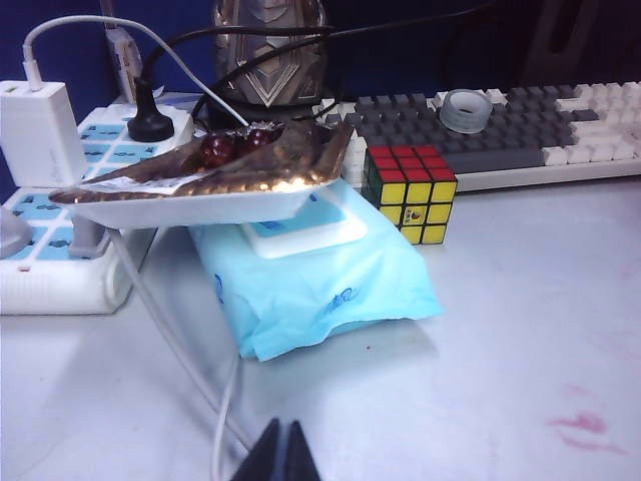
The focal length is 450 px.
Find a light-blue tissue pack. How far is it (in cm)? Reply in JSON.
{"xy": [283, 305], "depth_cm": 24.0}
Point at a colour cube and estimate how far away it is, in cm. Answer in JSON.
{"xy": [411, 185], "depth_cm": 31.8}
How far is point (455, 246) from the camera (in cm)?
34.8
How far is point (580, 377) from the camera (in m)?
0.256
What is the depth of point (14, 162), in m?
0.330
